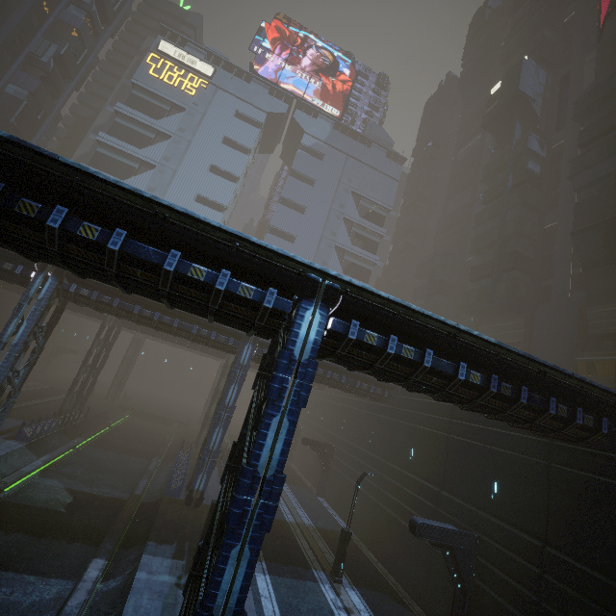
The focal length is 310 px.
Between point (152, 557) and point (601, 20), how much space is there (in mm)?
66777

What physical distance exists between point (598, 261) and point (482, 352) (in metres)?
25.9

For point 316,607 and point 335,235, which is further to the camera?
point 335,235

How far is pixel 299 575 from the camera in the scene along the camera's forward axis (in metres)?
16.2

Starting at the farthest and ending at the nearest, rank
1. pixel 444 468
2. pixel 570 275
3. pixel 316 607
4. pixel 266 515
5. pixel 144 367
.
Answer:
pixel 144 367 > pixel 570 275 > pixel 444 468 > pixel 316 607 > pixel 266 515

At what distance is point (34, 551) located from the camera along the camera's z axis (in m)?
13.8

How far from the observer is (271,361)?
425 inches

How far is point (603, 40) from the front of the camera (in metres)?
37.4

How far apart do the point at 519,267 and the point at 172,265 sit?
125 feet

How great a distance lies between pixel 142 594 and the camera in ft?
38.6

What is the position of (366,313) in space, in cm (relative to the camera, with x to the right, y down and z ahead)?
(173, 16, 916)

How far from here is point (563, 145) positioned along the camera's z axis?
124 ft

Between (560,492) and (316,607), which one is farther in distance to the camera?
(316,607)

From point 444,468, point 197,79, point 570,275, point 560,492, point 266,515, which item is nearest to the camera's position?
point 266,515

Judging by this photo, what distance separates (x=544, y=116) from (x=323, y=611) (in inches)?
2233

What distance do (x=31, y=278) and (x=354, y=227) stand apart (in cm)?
4847

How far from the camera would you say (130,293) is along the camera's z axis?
9.71m

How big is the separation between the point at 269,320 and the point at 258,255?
1.96 metres

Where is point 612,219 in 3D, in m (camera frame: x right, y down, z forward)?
(25.31, -7.32, 25.59)

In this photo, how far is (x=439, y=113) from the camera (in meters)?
69.1

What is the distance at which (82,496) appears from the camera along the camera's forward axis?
766 inches

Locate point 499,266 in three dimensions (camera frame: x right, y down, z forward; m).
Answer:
(22.18, -4.86, 35.75)

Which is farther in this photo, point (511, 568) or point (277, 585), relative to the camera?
point (277, 585)
